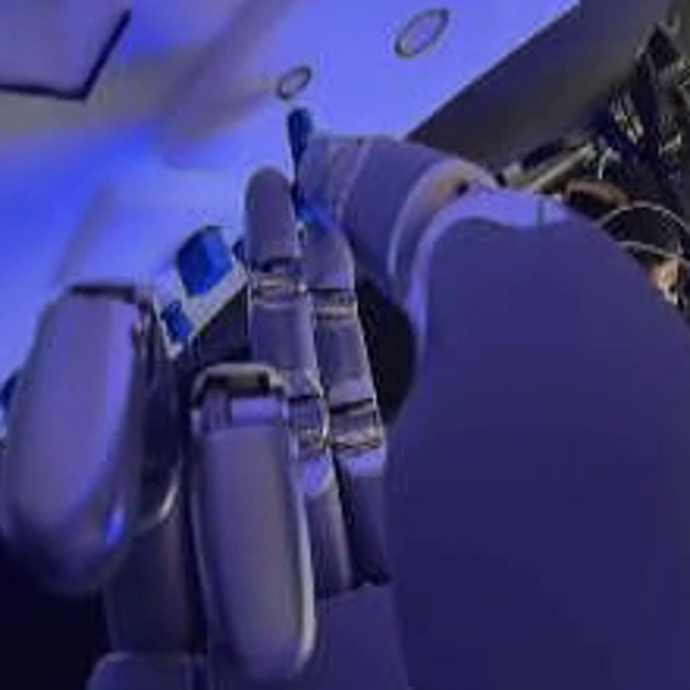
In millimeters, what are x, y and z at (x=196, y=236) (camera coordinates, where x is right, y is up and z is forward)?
(-66, 37, 178)

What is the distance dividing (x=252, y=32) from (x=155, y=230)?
0.08 m

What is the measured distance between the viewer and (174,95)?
4.14 inches

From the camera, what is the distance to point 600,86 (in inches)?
15.58

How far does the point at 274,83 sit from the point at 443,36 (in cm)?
7.7

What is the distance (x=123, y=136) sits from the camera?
0.11 meters

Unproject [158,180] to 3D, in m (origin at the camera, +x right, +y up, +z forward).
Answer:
(-0.065, 0.044, 0.135)

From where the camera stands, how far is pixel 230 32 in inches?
3.83

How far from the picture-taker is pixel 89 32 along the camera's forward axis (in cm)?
5.6

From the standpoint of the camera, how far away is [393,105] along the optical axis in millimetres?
187

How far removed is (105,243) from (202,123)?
0.181 feet

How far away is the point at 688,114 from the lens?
3.130 feet

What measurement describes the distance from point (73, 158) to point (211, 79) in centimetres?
4.2

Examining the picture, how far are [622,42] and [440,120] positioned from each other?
223 millimetres

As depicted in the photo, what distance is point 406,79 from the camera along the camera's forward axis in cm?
17.0

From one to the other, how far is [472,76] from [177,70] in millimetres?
171

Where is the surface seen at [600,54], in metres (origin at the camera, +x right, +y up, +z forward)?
(0.220, 0.210, 0.292)

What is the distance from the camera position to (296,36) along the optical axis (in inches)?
4.24
